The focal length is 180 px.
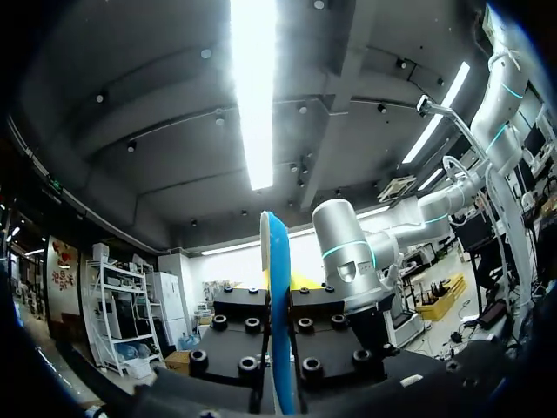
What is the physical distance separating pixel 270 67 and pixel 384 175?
511.2cm

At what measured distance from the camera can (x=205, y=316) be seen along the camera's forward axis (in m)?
3.694

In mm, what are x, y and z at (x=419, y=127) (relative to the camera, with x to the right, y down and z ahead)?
(3482, -1921, 3349)

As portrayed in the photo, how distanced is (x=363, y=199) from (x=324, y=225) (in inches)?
211.54

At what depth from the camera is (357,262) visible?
29.0 centimetres

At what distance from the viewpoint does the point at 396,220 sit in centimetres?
531.4

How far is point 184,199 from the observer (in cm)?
380.3

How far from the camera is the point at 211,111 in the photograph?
2.220 m

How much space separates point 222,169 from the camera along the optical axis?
3.324 metres

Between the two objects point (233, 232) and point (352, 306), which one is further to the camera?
point (233, 232)

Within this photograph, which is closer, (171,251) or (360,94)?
(360,94)

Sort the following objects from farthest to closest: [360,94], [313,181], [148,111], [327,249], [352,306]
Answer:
[313,181], [360,94], [148,111], [327,249], [352,306]

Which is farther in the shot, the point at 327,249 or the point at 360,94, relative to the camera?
the point at 360,94

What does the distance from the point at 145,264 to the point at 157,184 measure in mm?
1724

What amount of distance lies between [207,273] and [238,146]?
3.692 metres

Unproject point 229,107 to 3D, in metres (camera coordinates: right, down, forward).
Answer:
(-0.709, -1.343, 2.244)

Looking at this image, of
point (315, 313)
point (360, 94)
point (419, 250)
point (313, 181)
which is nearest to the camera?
point (315, 313)

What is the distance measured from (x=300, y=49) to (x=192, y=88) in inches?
51.69

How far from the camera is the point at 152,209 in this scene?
3.734 m

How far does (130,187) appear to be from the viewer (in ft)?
9.438

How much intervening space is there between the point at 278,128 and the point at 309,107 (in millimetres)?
611

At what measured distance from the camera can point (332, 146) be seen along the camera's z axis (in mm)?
2892

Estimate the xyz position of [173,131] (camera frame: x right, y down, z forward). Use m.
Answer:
(-1.612, -1.090, 2.292)
